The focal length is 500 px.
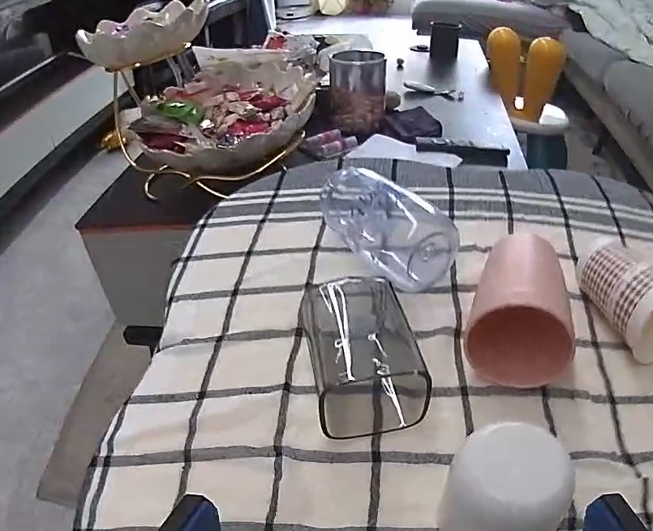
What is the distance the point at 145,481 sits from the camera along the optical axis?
0.278m

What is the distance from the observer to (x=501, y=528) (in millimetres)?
194

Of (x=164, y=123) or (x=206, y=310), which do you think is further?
(x=164, y=123)

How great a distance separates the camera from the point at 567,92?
7.110ft

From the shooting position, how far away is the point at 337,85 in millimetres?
825

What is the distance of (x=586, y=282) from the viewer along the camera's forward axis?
1.199 ft

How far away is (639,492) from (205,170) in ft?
2.041

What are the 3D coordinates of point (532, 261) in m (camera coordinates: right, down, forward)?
(0.140, -0.006, 0.323)

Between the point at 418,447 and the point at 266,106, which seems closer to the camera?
the point at 418,447

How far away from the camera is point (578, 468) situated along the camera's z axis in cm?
25.9

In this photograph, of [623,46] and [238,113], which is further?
[623,46]

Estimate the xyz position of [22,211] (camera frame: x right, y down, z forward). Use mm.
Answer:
(-1186, -265, 1683)

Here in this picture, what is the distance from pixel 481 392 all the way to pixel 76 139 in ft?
6.544

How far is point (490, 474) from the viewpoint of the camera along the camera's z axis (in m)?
0.203

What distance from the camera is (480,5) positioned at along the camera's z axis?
2.195 m

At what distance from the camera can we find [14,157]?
146.7 centimetres

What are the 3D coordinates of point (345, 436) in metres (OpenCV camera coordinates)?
(0.010, 0.105, 0.296)

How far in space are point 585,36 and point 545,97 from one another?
0.917 m

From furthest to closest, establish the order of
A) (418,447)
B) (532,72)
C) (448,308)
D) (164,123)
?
(532,72)
(164,123)
(448,308)
(418,447)

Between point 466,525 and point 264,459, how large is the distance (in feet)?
0.429

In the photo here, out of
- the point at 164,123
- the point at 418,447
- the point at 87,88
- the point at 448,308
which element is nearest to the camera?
the point at 418,447

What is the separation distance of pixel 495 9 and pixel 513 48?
1207 mm

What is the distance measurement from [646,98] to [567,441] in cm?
138.4
